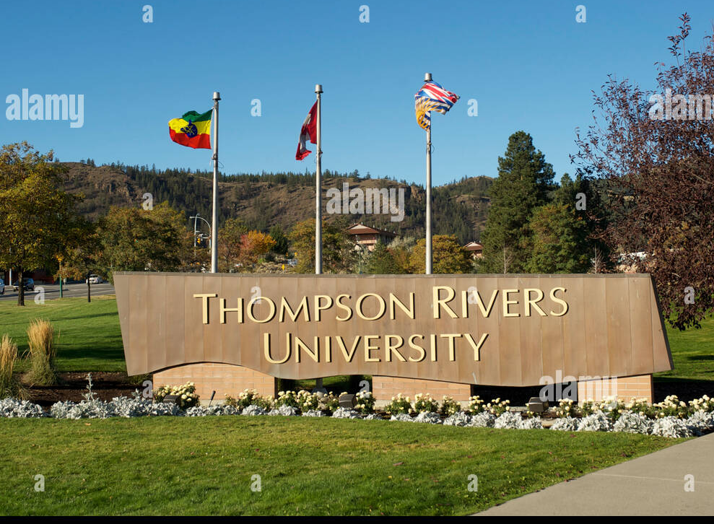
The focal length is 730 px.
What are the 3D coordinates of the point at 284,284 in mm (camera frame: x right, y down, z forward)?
(-1449, 454, 14621)

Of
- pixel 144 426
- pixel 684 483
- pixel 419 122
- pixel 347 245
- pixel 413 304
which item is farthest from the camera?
pixel 347 245

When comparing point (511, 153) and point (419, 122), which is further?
point (511, 153)

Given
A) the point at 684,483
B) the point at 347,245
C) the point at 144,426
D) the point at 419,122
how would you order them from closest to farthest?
1. the point at 684,483
2. the point at 144,426
3. the point at 419,122
4. the point at 347,245

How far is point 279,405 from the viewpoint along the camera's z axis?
13.9 m

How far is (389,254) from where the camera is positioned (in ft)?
216

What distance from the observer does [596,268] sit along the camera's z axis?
3858cm

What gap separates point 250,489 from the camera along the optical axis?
7.80 metres

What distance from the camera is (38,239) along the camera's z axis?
40.2 meters

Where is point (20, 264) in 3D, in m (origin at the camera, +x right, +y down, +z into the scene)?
(-18.90, 0.13, 41.06)

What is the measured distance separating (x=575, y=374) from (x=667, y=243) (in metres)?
3.84

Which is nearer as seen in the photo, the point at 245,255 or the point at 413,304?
the point at 413,304

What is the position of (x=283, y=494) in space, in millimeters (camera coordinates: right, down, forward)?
(-761, 2398, 7612)

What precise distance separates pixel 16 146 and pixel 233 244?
1064 inches

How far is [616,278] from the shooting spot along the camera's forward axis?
43.7ft

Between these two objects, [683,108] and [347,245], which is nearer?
[683,108]

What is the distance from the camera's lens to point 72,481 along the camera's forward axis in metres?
8.37

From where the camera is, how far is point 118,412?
13.2m

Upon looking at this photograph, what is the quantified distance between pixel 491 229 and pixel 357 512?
60902 millimetres

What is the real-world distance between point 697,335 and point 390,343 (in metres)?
23.2

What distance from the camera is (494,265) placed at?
6461 cm

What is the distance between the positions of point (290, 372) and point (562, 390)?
207 inches
